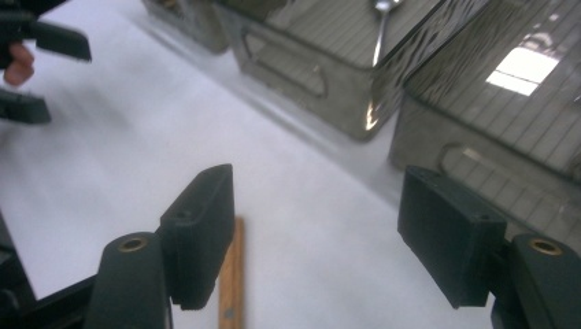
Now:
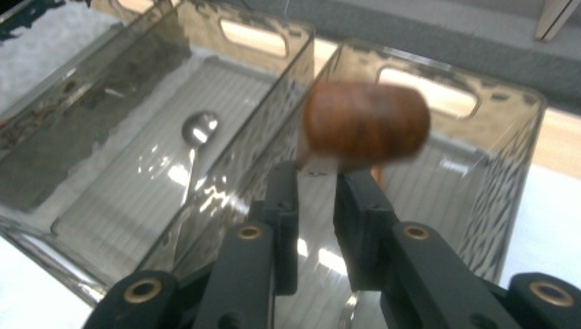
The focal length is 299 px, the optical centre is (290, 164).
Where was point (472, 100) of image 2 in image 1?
out of view
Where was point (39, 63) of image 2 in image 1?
out of view
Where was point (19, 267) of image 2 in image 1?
[214, 94]
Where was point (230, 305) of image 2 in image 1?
on the gripper
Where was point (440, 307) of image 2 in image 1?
on the gripper
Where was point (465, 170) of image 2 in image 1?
out of view
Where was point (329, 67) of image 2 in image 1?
out of view
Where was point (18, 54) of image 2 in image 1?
out of view
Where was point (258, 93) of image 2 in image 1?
out of view
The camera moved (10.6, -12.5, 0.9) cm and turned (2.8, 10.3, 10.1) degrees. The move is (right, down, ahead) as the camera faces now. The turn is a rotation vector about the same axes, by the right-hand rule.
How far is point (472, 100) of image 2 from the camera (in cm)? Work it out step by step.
Match in image 1: out of view, so can't triangulate
Estimated depth ~ 23.8 cm
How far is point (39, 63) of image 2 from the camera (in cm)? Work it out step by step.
Match in image 1: out of view, so can't triangulate
Estimated depth ~ 36.9 cm
